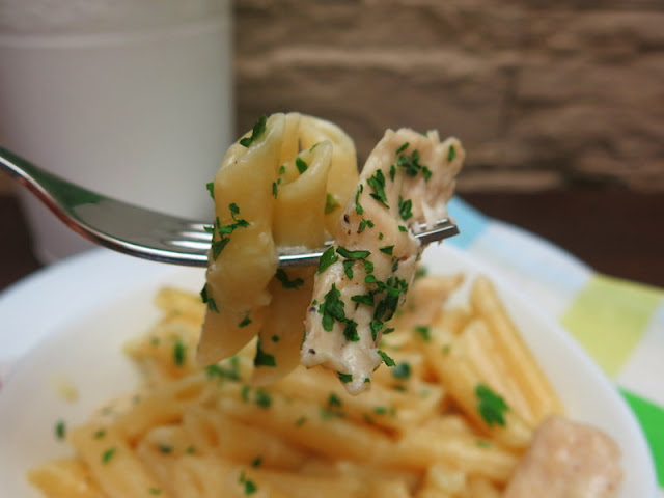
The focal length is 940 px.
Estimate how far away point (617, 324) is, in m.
0.26
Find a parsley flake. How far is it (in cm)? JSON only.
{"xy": [332, 308], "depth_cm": 14.0}
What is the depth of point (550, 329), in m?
0.23
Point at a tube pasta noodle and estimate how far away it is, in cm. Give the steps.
Position in the image: (267, 219)
Edges: (256, 381), (304, 115)
Size in pixels = √((304 − 256)² + (381 − 115)²) = 270 px
Physical size ≈ 4.5 cm
Depth = focal length × physical size / size in pixels = 940 × 4.5 / 270 = 15.7 cm
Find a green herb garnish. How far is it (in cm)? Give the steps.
Position in the image: (491, 406)
Edges: (478, 384), (502, 425)
Size in pixels = √((502 − 478)² + (425 − 384)²) = 48 px
Physical size ≈ 1.1 cm
Depth = focal length × physical size / size in pixels = 940 × 1.1 / 48 = 21.5 cm
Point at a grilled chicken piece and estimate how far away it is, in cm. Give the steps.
Position in the image: (377, 251)
Edges: (329, 367), (429, 133)
Size in pixels = √((429 − 329)² + (367 − 133)²) = 254 px
Physical size ≈ 4.0 cm
Depth = focal length × physical size / size in pixels = 940 × 4.0 / 254 = 14.8 cm
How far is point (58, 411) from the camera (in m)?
0.21
